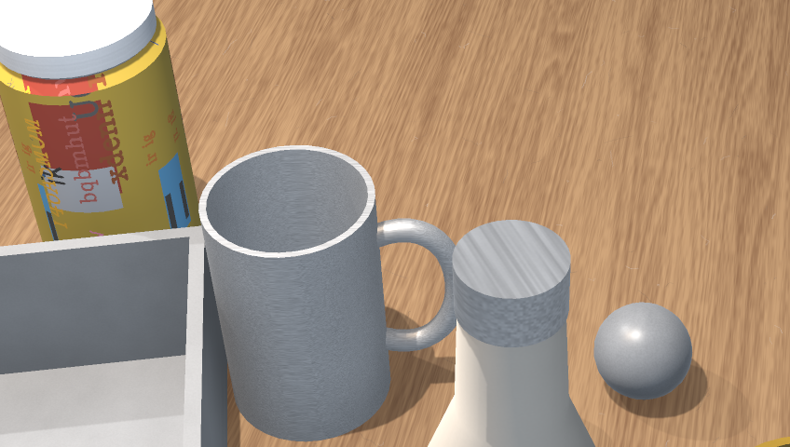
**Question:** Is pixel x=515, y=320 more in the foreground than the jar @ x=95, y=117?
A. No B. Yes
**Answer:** B.

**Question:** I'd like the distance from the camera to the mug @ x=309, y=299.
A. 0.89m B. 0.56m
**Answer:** B.

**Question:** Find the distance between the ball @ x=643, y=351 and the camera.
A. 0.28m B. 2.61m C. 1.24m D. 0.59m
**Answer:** D.

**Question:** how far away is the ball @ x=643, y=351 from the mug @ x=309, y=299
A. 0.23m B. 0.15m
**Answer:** B.

